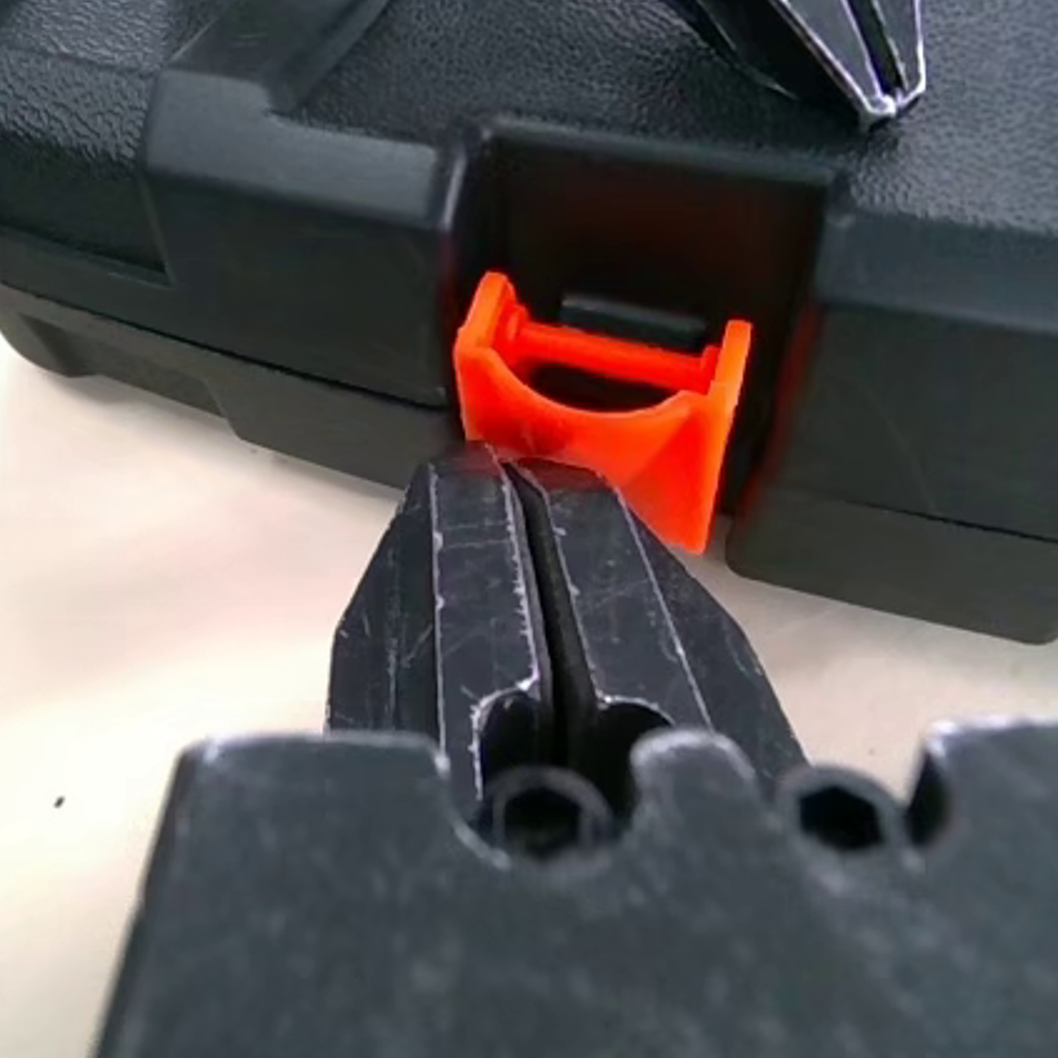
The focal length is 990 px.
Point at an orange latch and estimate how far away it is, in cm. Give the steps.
Location: (659, 451)
Edges: (458, 378), (727, 437)
Span in the image = sqrt((727 - 458)^2 + (437 - 378)^2) = 275 px
Actual span: about 2.9 cm
Distance from the camera = focal length * actual span / span in the image = 990 * 2.9 / 275 = 10.4 cm
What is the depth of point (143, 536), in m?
0.154
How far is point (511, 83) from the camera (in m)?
0.110
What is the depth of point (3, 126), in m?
0.123
